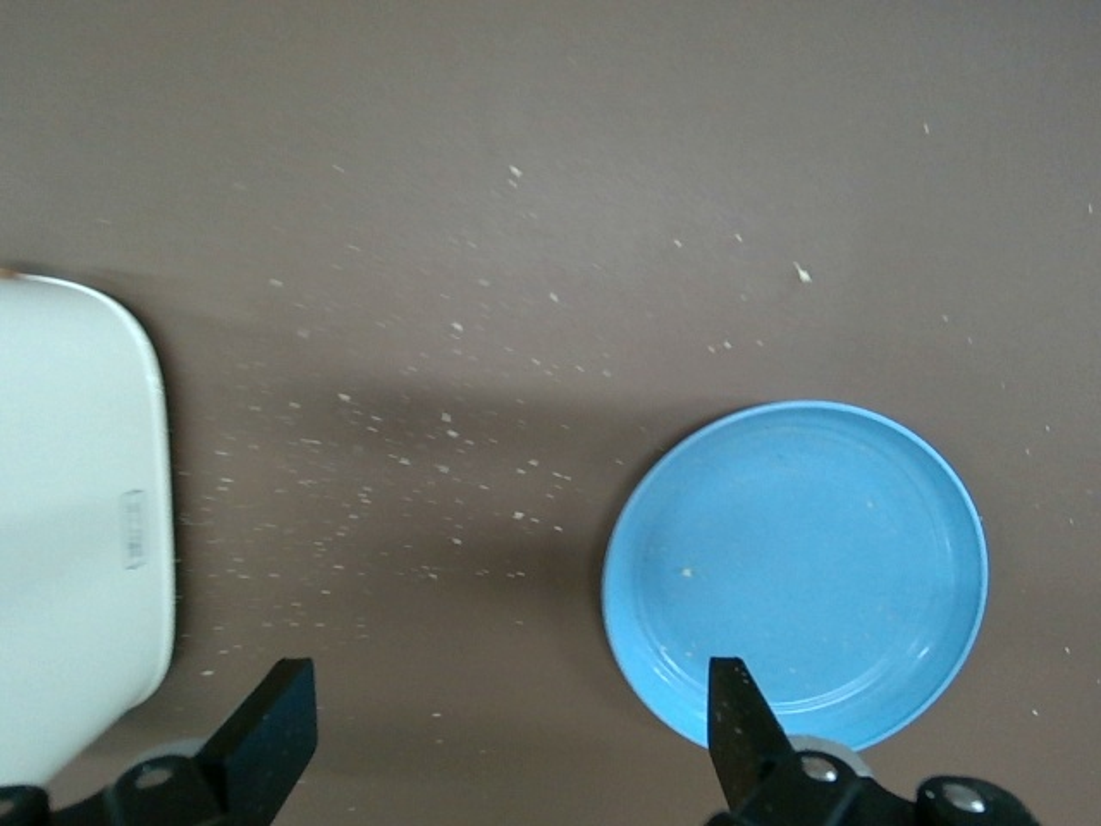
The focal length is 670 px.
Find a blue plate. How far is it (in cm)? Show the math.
Location: (795, 570)
Endpoints: (603, 570), (988, 579)
Size in pixels = sqrt((988 - 603)^2 + (579 - 570)^2) = 385 px
Actual size: about 19.9 cm
Distance from the camera = focal length * actual size / size in pixels = 670 * 19.9 / 385 = 34.6 cm
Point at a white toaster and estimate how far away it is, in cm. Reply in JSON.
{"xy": [78, 518], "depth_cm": 27.7}
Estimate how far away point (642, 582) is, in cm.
35.8
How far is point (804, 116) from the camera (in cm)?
32.9
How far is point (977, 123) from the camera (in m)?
0.330
